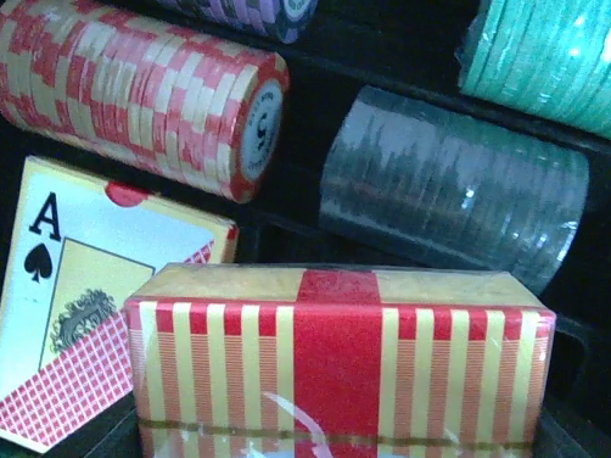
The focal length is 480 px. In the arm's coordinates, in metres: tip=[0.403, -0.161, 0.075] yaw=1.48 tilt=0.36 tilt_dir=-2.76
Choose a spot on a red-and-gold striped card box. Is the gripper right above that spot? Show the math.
Red-and-gold striped card box: pixel (317, 400)
Where the gripper would land: (336, 413)
Gap right in the picture: about 0.002 m
Gap up in the picture: about 0.013 m
Picture right, in the arm's axes = (cos(yaw), sin(yaw)) = (cos(1.48), sin(1.48)) = (0.091, 0.996)
Picture up, in the arm's axes = (-sin(yaw), cos(yaw)) = (-0.996, 0.091)
Move = gap right * picture right + gap up * picture up = 0.002 * (0.091, 0.996) + 0.013 * (-0.996, 0.091) = (-0.013, 0.003) m
Target = tip + move = (0.403, -0.161) + (-0.013, 0.003) = (0.390, -0.158) m
Distance to move = sqrt((-0.013)^2 + 0.003^2) = 0.013 m
Lined up (within 0.02 m)? 0.013 < 0.02, so yes
